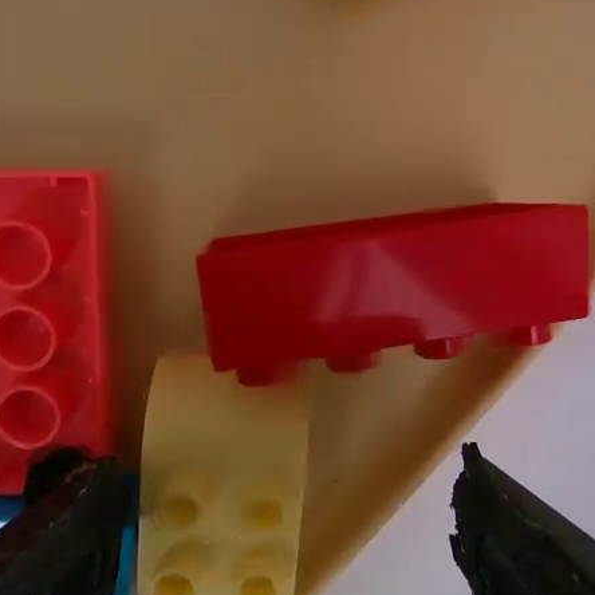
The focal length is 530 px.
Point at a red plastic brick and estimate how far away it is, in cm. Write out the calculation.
Position in the image: (400, 280)
Endpoints: (205, 316), (587, 264)
Apparent size = √((587 − 205)² + (316 − 264)²) = 386 px
True size ≈ 6.6 cm
Depth = focal length × true size ÷ apparent size = 530 × 6.6 ÷ 386 = 9.1 cm
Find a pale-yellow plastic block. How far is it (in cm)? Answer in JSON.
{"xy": [224, 458], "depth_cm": 9.9}
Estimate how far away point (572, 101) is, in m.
0.115
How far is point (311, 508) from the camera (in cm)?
12.7
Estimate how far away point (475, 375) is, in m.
0.122
